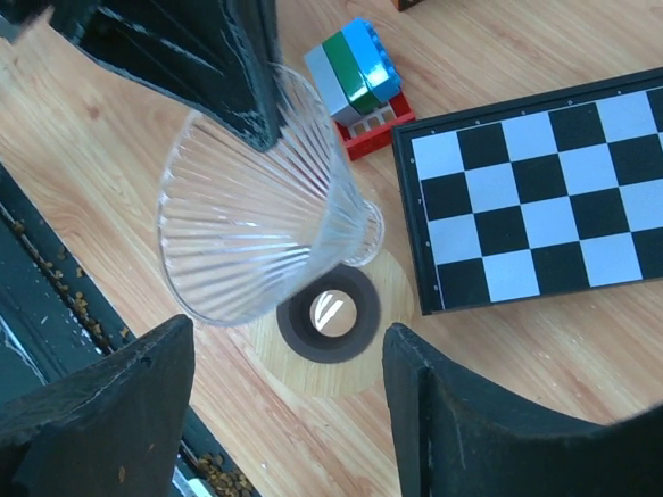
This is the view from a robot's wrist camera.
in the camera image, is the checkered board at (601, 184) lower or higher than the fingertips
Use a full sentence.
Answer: In the camera image, the checkered board at (601, 184) appears higher than the fingertips.
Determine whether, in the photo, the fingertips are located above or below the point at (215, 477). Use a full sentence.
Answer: In the photo, the fingertips are above the point at (215, 477).
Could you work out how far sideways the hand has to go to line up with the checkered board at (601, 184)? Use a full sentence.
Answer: The sideways correction needed to align the end effector with the checkered board at (601, 184) is 22.8 cm to the right.
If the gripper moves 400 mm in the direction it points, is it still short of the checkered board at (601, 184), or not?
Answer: No
